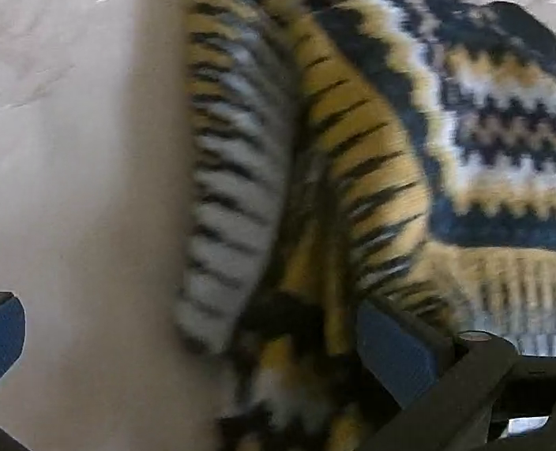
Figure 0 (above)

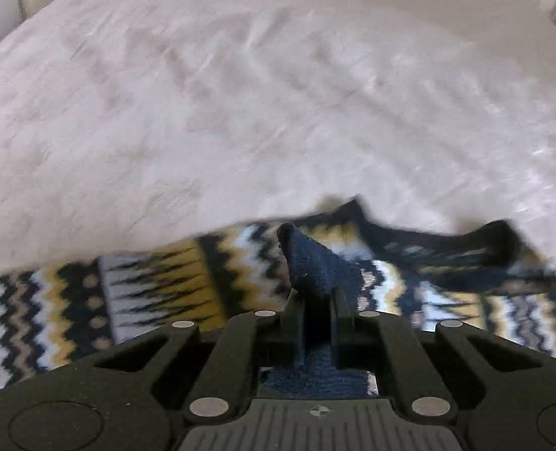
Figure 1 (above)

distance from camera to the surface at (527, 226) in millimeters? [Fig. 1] 355 mm
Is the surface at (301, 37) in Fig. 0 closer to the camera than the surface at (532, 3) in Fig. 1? yes
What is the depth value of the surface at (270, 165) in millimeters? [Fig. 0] 212 mm
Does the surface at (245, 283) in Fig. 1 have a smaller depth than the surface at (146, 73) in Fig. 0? no
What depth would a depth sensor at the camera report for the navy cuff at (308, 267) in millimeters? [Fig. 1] 126 mm
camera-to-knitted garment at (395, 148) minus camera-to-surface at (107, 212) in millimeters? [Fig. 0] 30 mm
